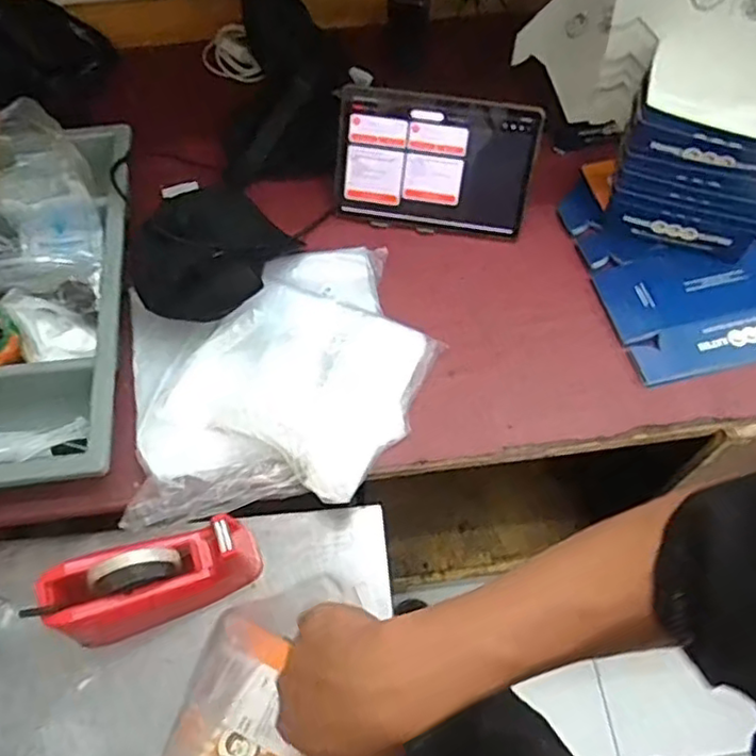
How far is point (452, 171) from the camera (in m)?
0.885
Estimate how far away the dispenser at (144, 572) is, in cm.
69.7
